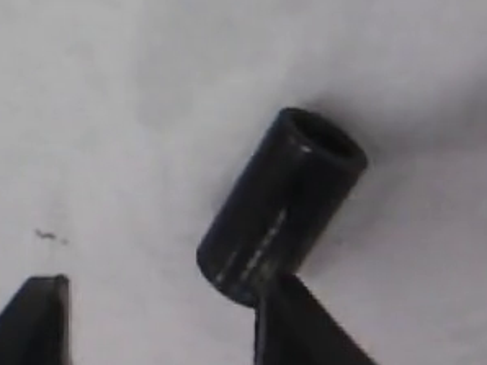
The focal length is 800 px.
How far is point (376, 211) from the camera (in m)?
0.150
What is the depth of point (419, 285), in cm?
15.1
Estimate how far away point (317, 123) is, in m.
0.144
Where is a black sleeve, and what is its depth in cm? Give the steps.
Position in the image: (285, 207)
Endpoints: (222, 291), (334, 122)
Apparent size = √((334 − 222)² + (291 − 122)²) = 203 px
Physical size ≈ 3.7 cm
Distance from the camera = focal length × physical size / apparent size = 800 × 3.7 / 203 = 14.6 cm
